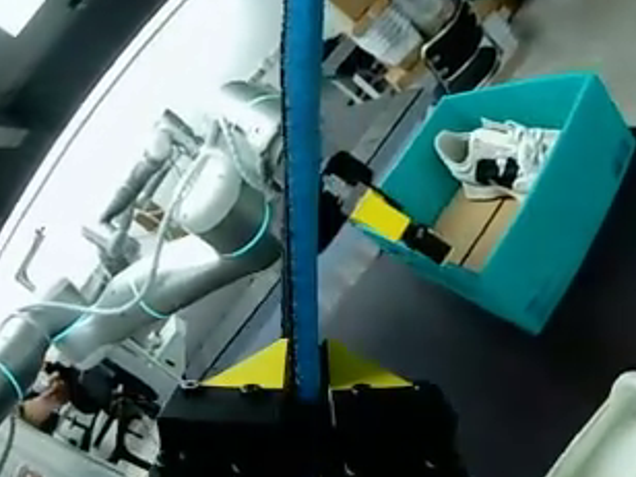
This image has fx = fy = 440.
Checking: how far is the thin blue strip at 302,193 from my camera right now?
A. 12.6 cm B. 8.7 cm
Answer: B. 8.7 cm
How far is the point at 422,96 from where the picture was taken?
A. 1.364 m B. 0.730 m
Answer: A. 1.364 m
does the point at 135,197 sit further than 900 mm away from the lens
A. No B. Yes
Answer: B. Yes
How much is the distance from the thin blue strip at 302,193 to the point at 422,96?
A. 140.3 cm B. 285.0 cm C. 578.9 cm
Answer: A. 140.3 cm
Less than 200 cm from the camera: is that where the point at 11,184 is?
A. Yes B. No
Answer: B. No
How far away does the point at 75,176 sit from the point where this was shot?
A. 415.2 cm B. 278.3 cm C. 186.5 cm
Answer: A. 415.2 cm
